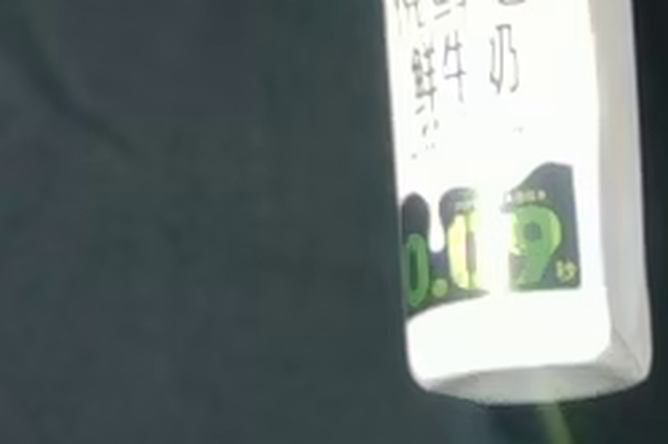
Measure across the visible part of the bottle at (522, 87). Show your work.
Real span ≈ 5.6 cm
Edge pixels: (388, 96), (635, 80)
Span in pixels = √((635 − 388)² + (96 − 80)²) = 248 px
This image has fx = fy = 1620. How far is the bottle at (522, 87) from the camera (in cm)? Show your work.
Distance from the camera = focal length × real span / span in pixels = 1620 × 5.6 / 248 = 36.6 cm
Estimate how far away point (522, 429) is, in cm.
38.2
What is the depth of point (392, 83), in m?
0.374
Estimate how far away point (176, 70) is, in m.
0.404
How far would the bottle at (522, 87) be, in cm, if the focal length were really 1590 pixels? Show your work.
Distance from the camera = focal length × real span / span in pixels = 1590 × 5.6 / 248 = 35.9 cm
